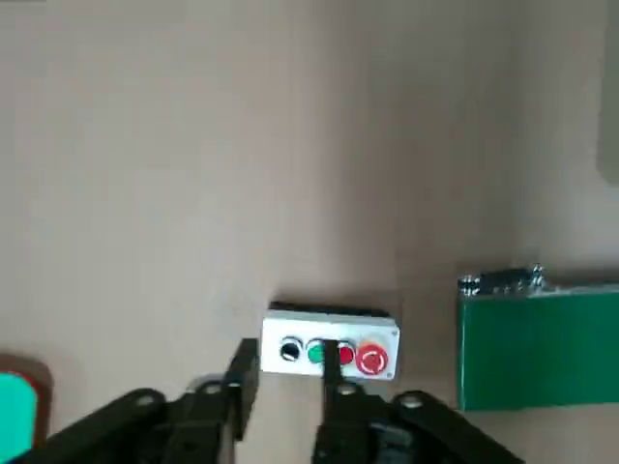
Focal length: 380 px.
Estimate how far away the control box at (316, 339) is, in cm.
47.5
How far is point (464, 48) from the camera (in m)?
0.478
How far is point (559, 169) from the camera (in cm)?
50.5
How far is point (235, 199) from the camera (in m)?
0.503
